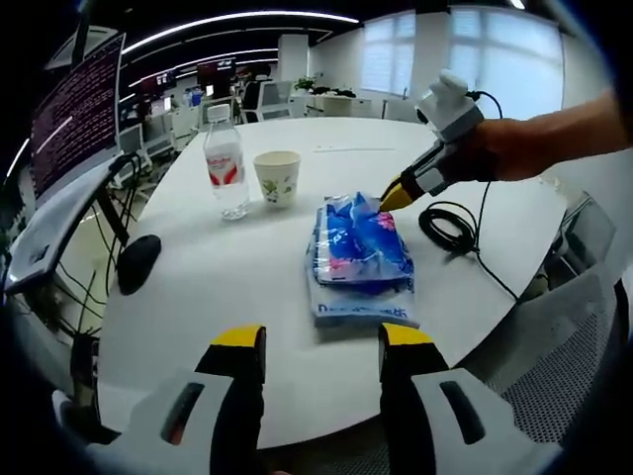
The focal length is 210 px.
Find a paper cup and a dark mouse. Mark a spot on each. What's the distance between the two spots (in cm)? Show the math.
Paper cup: at (275, 167), depth ≈ 27.9 cm
Dark mouse: at (143, 246), depth ≈ 22.1 cm
Offset across the image ≈ 22.3 cm
Depth offset = 27.9 - 22.1 = 5.8 cm
Total distance = sqrt(offset across the image^2 + depth offset^2) = sqrt(22.3^2 + 5.8^2) = 23.0 cm
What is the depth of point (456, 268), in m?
0.248
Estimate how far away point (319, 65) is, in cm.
448.3
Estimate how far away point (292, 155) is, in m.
0.320
